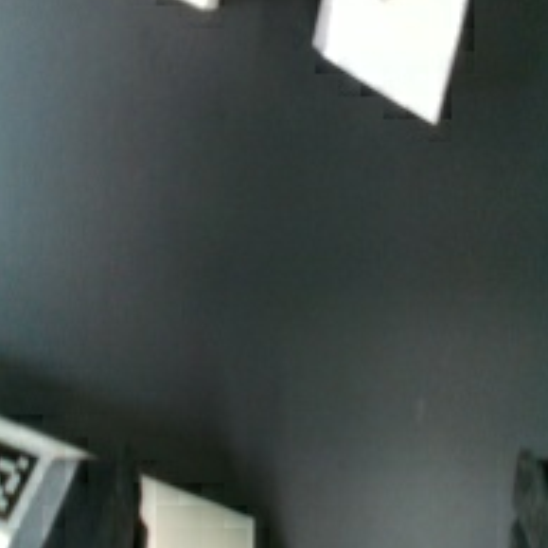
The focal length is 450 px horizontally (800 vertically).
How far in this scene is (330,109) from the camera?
0.138 m

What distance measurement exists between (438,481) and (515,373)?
35 mm

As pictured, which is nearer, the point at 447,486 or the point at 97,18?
the point at 97,18

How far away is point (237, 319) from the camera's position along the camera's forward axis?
0.149 meters

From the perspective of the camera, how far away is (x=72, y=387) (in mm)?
152

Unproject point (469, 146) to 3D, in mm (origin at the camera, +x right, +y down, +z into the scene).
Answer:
(63, -23, 141)

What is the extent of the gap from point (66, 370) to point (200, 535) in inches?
2.11

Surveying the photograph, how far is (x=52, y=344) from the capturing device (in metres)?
0.149

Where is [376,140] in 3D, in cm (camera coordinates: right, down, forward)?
(3.2, -2.4, 14.0)

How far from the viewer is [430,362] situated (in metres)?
0.154

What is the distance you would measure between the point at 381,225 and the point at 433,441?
50mm

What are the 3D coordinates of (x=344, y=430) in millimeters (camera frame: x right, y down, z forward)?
(25, 31, 158)

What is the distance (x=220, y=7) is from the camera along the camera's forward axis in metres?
0.132

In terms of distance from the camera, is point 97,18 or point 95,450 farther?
point 95,450

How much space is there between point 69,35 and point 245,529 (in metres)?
0.105

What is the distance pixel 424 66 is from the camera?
0.105 meters

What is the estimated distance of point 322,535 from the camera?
0.540 ft

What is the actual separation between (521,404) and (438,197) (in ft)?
0.180

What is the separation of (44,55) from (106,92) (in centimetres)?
1.8

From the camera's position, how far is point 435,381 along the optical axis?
0.155 metres
